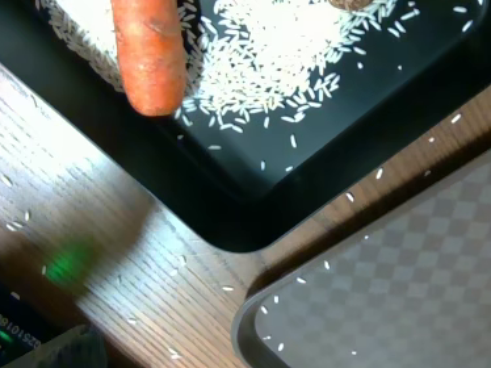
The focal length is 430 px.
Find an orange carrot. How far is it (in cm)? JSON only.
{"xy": [147, 23], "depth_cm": 17.5}
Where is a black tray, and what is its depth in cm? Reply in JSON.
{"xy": [240, 203], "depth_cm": 24.2}
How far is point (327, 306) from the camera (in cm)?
28.4
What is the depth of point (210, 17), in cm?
19.8
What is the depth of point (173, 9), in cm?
18.1
